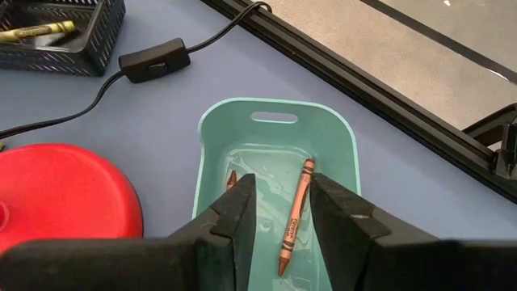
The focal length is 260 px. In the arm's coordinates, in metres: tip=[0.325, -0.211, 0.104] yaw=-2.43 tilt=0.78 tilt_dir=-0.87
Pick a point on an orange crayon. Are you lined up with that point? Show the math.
Orange crayon: at (294, 215)
Where the gripper would land if lowered vertically: (272, 224)
Error right in the image: about 0.017 m
Error up in the image: about 0.006 m
Image right, in the arm's axes = (cos(yaw), sin(yaw)) = (cos(-2.43), sin(-2.43)) = (-0.757, -0.653)
Image up, in the arm's axes = (-sin(yaw), cos(yaw)) = (0.653, -0.757)
Move = error right * image right + error up * image up = 0.017 * (-0.757, -0.653) + 0.006 * (0.653, -0.757) = (-0.009, -0.016) m
New position = tip + move = (0.325, -0.211) + (-0.009, -0.016) = (0.316, -0.227) m
Length of the move = sqrt((-0.009)^2 + (-0.016)^2) = 0.018 m
Lined up (within 0.02 m)? 0.018 < 0.02, so yes
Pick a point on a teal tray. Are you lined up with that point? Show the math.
Teal tray: at (335, 133)
Where the gripper would land if lowered vertically: (272, 224)
Error right in the image: about 0.044 m
Error up in the image: about 0.056 m
Image right, in the arm's axes = (cos(yaw), sin(yaw)) = (cos(-2.43), sin(-2.43)) = (-0.757, -0.653)
Image up, in the arm's axes = (-sin(yaw), cos(yaw)) = (0.653, -0.757)
Move = error right * image right + error up * image up = 0.044 * (-0.757, -0.653) + 0.056 * (0.653, -0.757) = (0.003, -0.071) m
New position = tip + move = (0.325, -0.211) + (0.003, -0.071) = (0.328, -0.282) m
Length of the move = sqrt(0.003^2 + (-0.071)^2) = 0.071 m
Lined up (within 0.02 m)? 0.071 >= 0.02, so no
